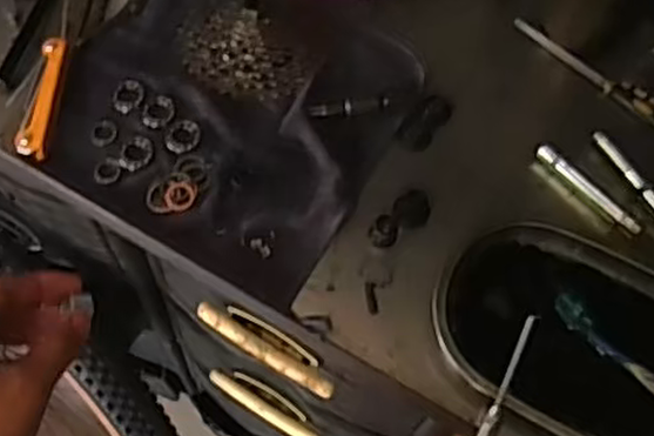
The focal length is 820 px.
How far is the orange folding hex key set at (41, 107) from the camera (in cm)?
69.0
